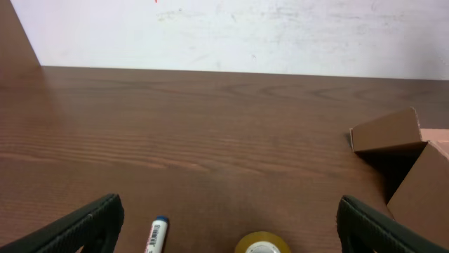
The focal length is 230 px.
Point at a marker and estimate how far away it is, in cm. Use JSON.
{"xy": [156, 237], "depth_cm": 22.0}
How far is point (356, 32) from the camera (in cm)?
48.6
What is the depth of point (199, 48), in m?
0.54
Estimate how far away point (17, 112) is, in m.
0.43
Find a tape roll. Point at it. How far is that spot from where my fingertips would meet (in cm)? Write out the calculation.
Where the fingertips would meet: at (224, 207), depth ~ 9.5 cm
Tape roll: at (261, 242), depth ~ 21.4 cm
Ahead = object depth - fingertip depth = 21.4 - 9.5 = 11.9 cm
Right of the fingertips ~ 3.4 cm
Down from the fingertips ~ 7.5 cm
Distance = sqrt(ahead**2 + right**2 + down**2) = sqrt(11.9**2 + 3.4**2 + 7.5**2) = 14.5 cm
